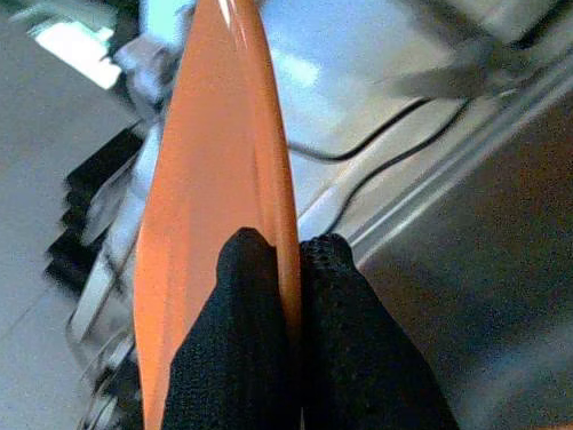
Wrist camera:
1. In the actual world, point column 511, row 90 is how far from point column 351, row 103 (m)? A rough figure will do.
0.15 meters
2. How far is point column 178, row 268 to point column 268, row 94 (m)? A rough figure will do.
0.15 meters
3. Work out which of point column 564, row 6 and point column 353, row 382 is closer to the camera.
point column 353, row 382
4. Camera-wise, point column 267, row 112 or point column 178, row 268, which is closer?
point column 267, row 112
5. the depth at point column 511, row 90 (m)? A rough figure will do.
0.32 meters
